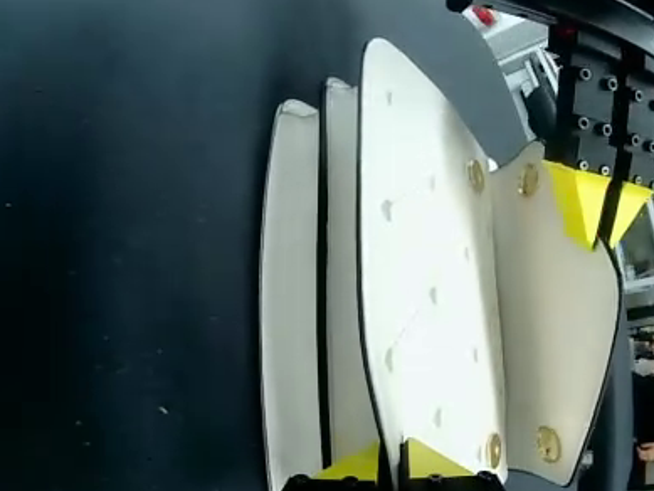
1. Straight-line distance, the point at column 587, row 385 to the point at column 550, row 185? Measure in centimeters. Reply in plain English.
My estimate is 10.0 cm.
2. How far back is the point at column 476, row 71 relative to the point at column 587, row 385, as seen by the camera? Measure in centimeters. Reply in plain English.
Roughly 30.2 cm.
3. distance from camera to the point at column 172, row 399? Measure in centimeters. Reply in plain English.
That's 10.5 cm.
